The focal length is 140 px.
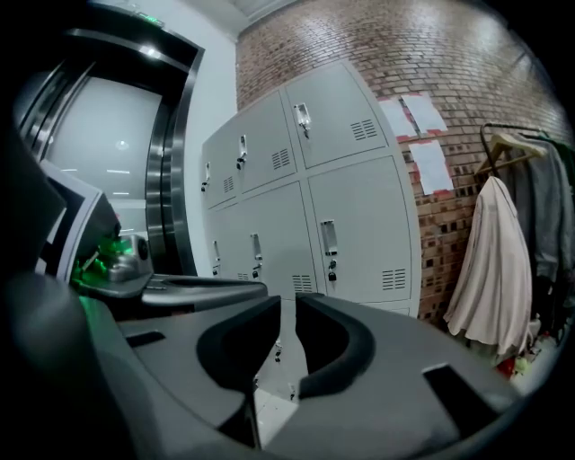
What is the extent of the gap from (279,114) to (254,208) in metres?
0.389

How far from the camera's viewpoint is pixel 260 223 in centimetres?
51.1

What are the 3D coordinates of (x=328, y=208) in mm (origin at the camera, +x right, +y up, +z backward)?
(118, 55, -389)

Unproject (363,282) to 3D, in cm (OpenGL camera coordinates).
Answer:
(22.1, -16.2, -35.4)

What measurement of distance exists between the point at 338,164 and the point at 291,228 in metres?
0.246

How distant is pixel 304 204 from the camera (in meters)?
0.424

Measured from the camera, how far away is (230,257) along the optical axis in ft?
2.017

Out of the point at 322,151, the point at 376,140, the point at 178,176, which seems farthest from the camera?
the point at 178,176

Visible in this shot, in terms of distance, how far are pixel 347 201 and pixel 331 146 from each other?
17.3cm

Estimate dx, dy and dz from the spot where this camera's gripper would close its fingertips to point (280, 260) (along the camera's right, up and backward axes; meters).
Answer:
(-0.021, -0.064, -0.374)

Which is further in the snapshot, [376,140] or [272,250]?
[272,250]

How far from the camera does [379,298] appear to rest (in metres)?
0.331

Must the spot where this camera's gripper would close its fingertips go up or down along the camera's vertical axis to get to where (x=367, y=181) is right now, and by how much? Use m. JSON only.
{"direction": "up", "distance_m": 0.178}

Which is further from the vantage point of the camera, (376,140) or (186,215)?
(186,215)

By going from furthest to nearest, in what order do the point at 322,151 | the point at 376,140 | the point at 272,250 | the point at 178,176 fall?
the point at 178,176
the point at 272,250
the point at 322,151
the point at 376,140

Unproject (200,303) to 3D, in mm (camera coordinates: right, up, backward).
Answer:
(-52, -45, -67)

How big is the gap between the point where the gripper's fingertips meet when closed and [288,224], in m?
0.354

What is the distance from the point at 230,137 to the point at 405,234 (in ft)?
2.676

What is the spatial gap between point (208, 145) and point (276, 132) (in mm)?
498

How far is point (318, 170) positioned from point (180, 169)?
74.1cm

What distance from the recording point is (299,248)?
443 millimetres

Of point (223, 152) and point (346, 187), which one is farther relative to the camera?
point (223, 152)

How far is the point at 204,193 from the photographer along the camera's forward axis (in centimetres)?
69.6

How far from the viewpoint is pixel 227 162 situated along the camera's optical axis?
587 millimetres

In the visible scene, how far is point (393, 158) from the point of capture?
0.941 ft

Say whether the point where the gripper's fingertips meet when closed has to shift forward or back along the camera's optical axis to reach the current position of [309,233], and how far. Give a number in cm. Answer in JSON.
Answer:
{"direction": "forward", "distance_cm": 31.6}

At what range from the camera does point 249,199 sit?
20.91 inches
